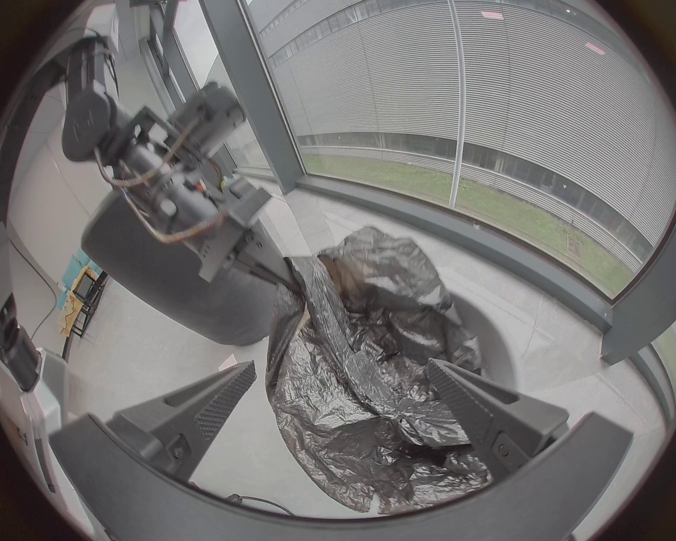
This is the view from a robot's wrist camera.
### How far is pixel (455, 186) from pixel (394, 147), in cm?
About 22.5 centimeters

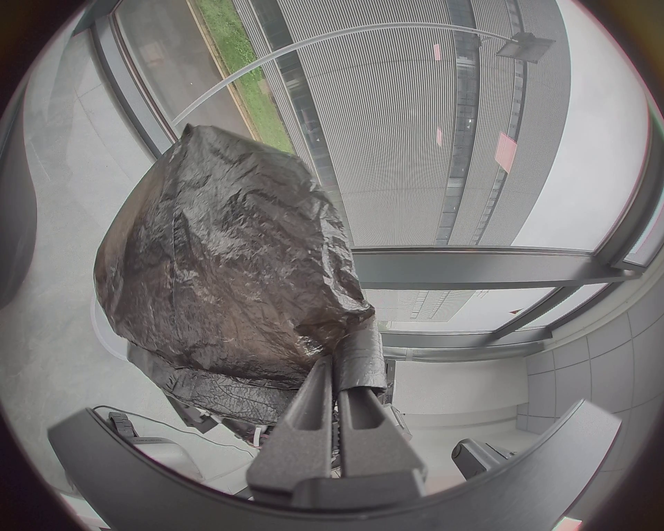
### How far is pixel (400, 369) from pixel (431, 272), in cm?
About 183.4 centimeters

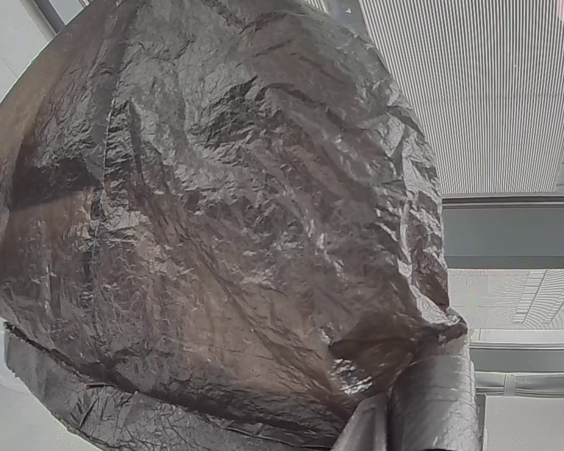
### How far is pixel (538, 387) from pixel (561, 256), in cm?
About 174.0 centimeters

